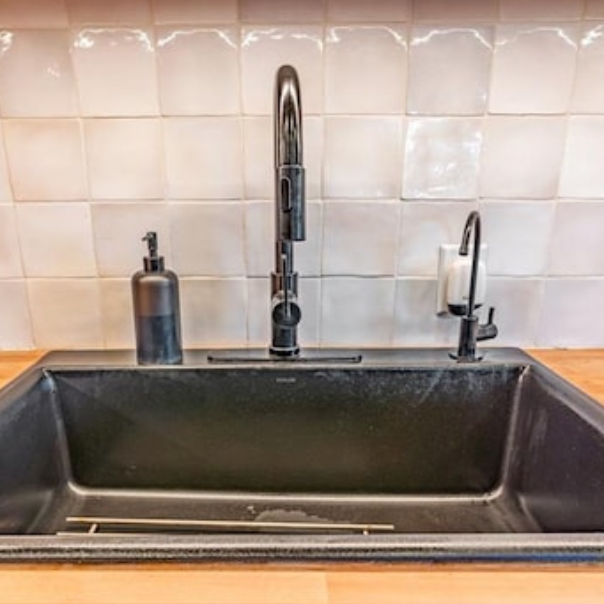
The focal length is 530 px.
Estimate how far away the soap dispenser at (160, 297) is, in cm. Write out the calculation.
Opposite edges: (151, 230), (160, 364)
Real size ≈ 20.1 cm
Apparent size = √((160 - 151)² + (364 - 230)²) = 134 px
Depth = focal length · real size / apparent size = 530 · 20.1 / 134 = 79.5 cm
